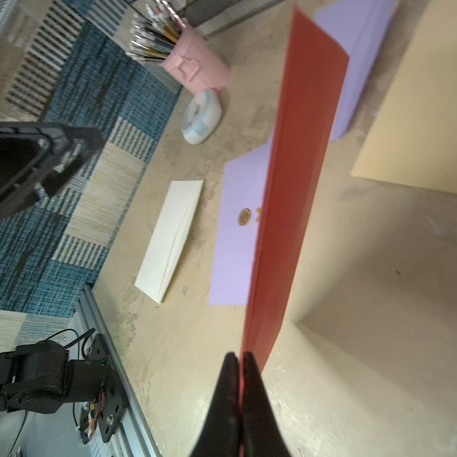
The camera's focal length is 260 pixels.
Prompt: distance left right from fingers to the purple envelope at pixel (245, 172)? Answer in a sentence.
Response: The side-to-side move that centers the gripper on the purple envelope at pixel (245, 172) is 10 millimetres right.

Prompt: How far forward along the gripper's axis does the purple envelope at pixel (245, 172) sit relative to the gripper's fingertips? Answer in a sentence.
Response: Along the tool axis, the purple envelope at pixel (245, 172) sits beyond the tool tip by 331 millimetres.

